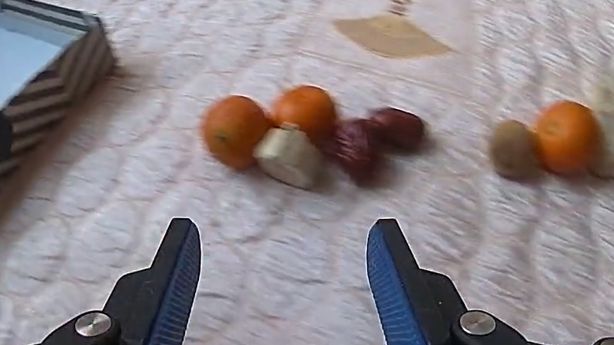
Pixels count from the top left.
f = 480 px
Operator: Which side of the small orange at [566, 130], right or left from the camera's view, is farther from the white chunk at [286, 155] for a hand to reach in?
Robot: right
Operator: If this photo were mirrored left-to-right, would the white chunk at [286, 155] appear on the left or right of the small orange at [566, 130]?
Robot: right
